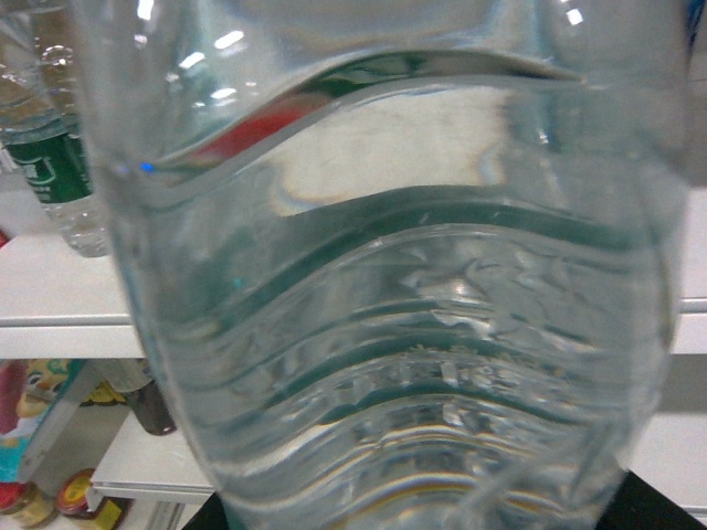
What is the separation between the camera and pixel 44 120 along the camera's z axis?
1.139 ft

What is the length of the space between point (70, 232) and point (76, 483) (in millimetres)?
540

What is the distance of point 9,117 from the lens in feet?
1.133

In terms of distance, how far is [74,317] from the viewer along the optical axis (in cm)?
35.7

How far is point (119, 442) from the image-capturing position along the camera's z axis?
2.024 feet

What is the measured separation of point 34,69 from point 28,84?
0.014m

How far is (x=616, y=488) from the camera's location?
7.3 centimetres

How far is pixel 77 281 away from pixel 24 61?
0.181m

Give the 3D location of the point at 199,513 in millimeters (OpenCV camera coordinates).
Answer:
(-32, 47, 87)

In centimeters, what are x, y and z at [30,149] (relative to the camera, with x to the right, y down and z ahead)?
(-27.0, -10.3, 35.7)

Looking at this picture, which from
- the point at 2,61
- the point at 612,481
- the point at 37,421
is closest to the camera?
the point at 612,481

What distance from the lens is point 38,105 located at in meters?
0.341

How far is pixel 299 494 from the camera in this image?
0.083m

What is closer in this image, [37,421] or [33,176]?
[33,176]

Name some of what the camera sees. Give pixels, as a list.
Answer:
- clear ribbed water bottle (408, 310)
- white shelf (54, 304)

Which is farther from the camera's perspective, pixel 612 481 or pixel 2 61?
pixel 2 61

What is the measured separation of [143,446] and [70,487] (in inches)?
9.52

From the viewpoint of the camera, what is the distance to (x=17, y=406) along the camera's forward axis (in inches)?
22.30
